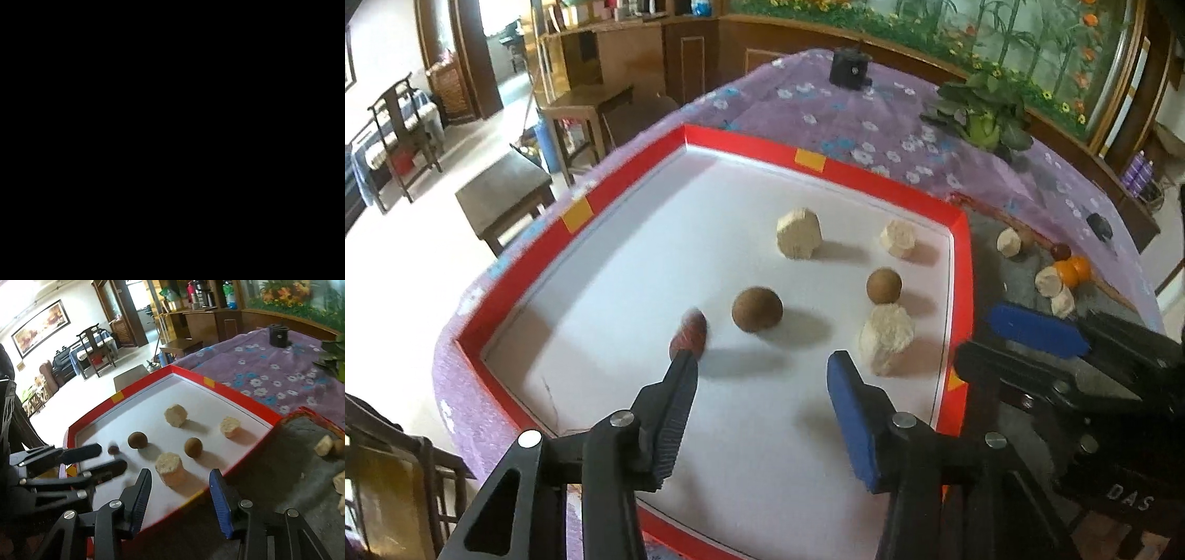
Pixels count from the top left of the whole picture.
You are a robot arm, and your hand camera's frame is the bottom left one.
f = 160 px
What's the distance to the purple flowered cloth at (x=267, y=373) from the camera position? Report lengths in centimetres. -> About 28cm.
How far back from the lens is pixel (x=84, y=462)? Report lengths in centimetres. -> About 23cm.
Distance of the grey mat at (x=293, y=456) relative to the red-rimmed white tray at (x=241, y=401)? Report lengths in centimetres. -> About 10cm.
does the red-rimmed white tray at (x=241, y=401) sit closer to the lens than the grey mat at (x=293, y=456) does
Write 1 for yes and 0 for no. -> 0
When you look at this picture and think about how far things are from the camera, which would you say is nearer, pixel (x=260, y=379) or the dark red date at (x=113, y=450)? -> The dark red date at (x=113, y=450).
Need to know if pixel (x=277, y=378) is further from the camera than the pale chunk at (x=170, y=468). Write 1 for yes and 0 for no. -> 1
